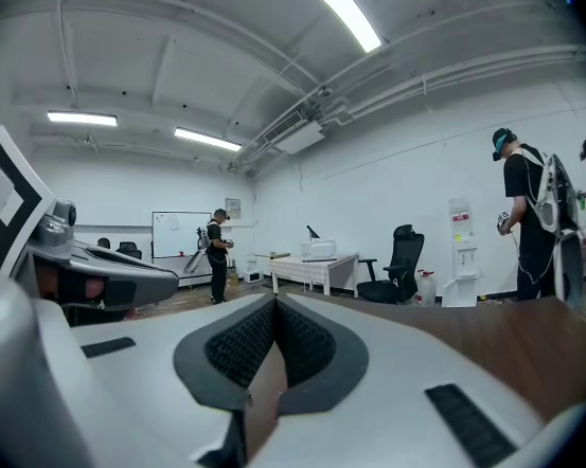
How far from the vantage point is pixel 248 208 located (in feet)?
14.296

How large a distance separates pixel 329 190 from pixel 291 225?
3.750ft

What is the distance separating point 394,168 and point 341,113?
1162 mm

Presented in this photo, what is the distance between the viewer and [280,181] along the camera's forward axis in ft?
12.285

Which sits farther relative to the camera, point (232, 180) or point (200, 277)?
point (232, 180)

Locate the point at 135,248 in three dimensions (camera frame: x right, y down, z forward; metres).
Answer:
(-2.667, 0.317, 1.999)

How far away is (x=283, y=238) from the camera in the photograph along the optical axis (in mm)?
3748

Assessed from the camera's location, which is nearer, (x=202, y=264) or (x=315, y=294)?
(x=315, y=294)

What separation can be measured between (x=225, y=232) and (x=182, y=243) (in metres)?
1.232

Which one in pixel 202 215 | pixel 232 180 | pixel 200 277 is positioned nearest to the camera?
pixel 202 215

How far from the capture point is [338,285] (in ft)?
9.325

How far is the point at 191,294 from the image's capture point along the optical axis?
9.210 feet

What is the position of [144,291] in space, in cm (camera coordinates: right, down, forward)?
(-11.1, 4.8, 9.0)

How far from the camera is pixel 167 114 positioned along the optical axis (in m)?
1.749

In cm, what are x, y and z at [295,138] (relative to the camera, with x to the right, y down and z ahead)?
(6.4, -172.8, 259.2)

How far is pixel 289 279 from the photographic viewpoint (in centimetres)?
374.8

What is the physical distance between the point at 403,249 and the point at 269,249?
119.50 inches

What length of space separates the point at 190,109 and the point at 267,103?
4.604 feet

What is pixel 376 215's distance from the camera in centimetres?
233.9

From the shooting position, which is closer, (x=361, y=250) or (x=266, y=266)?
(x=361, y=250)

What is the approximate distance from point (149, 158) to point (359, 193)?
4.353m

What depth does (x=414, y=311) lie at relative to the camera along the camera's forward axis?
1.748 ft

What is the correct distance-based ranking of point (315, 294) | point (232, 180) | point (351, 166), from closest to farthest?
1. point (315, 294)
2. point (351, 166)
3. point (232, 180)
